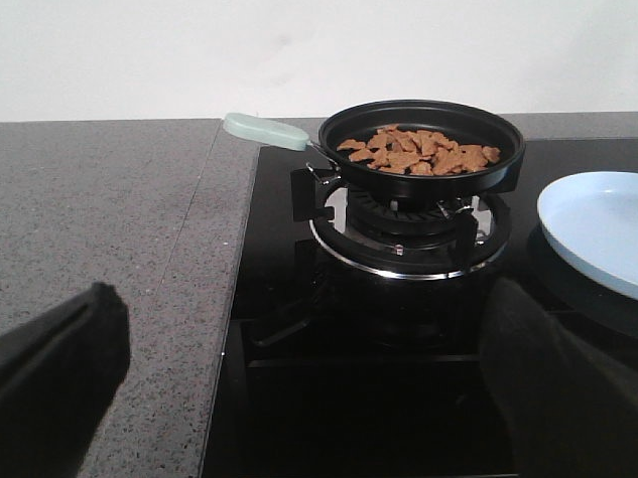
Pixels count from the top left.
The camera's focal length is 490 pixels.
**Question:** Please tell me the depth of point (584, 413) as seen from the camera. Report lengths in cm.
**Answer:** 7.6

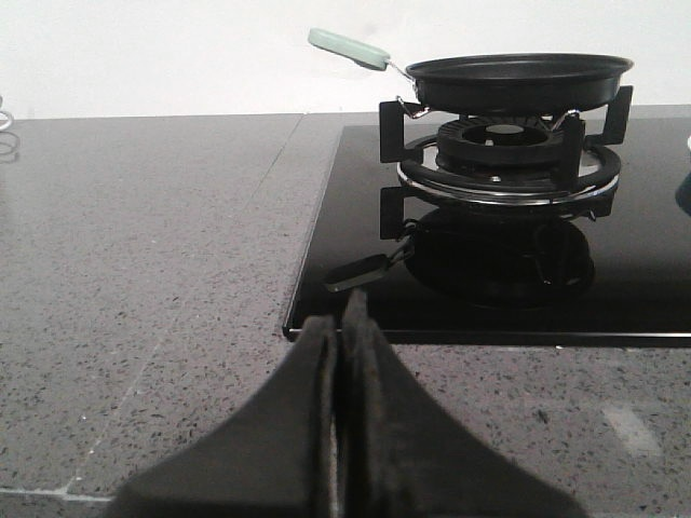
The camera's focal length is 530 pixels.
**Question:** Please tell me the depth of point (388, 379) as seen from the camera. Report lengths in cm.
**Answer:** 8.9

